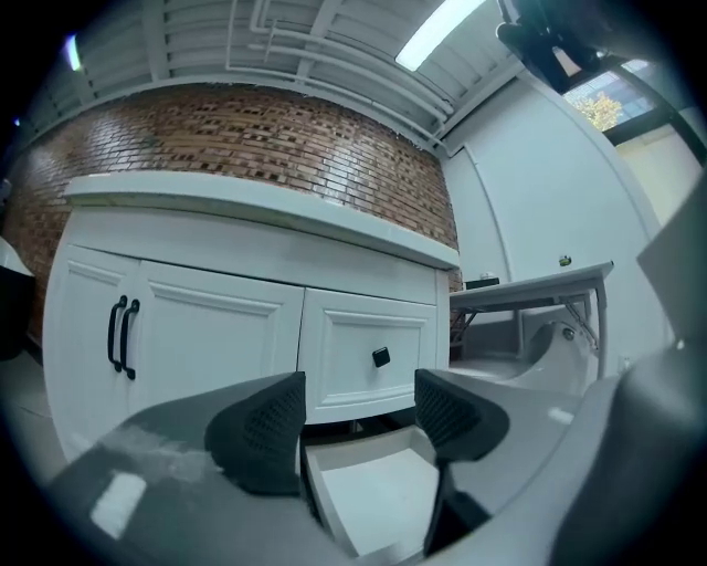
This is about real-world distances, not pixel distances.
<question>So how far is point [212, 203] from point [486, 180]?</question>
<answer>about 169.9 centimetres</answer>
<question>So how far is point [391, 189] from point [422, 221]?</question>
<answer>about 31.8 centimetres</answer>
<question>So how far is point [369, 230] from point [425, 146]?</question>
<answer>about 200.4 centimetres</answer>
<question>Next: depth of point [391, 189] minus depth of point [369, 230].</question>
<answer>about 77.5 centimetres</answer>
<question>Camera distance of point [422, 221]?</question>
<answer>about 111.4 centimetres</answer>
<question>Could you estimate how far point [486, 180] is from the camera?</question>
<answer>about 102.2 centimetres</answer>
<question>Depth ordering question: point [425, 146] in front of point [212, 203] relative to the camera?</question>
<answer>no</answer>
<question>Please tell me the depth of point [327, 163] as seen from the camera.</question>
<answer>about 90.0 centimetres</answer>
